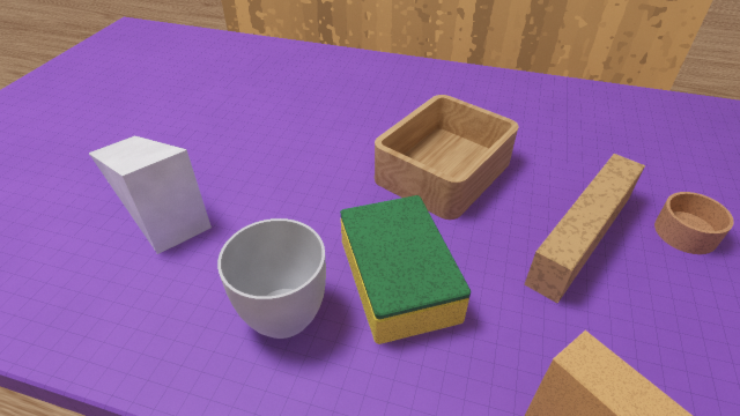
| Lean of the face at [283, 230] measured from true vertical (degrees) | 1 deg |
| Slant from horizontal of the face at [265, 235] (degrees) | 88 deg |
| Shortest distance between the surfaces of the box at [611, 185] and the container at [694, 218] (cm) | 2.7 centimetres |
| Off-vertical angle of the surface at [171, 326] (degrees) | 90 deg |
